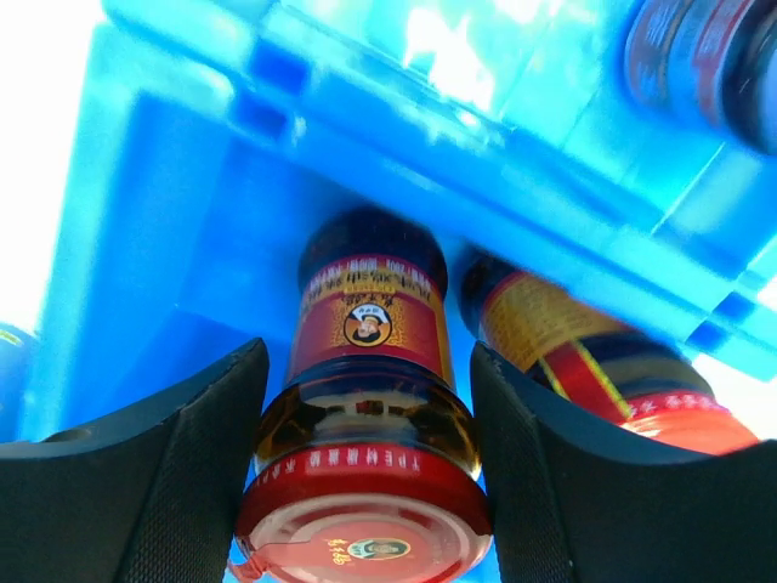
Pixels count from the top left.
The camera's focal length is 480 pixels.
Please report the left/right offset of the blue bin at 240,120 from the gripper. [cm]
left 3
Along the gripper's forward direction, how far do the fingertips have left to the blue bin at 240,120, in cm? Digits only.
2
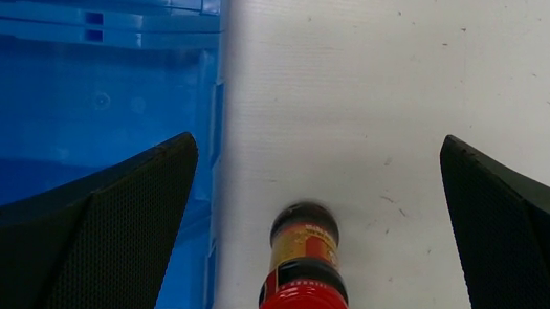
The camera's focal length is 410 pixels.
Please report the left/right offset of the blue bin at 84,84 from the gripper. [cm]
left 22
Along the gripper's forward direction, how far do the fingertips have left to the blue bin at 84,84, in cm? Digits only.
16
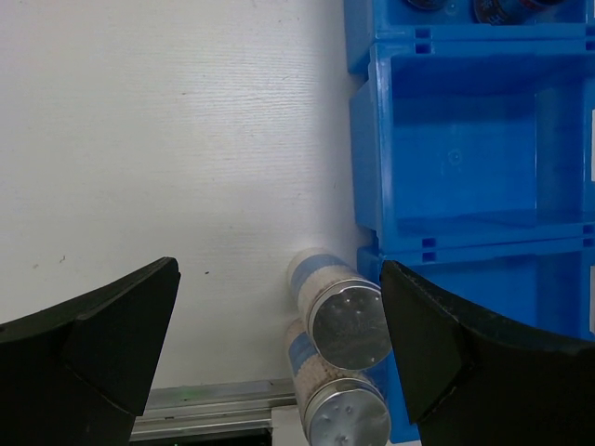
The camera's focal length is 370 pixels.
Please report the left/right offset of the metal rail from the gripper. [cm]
left 11
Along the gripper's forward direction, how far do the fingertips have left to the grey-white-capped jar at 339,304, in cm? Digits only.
3
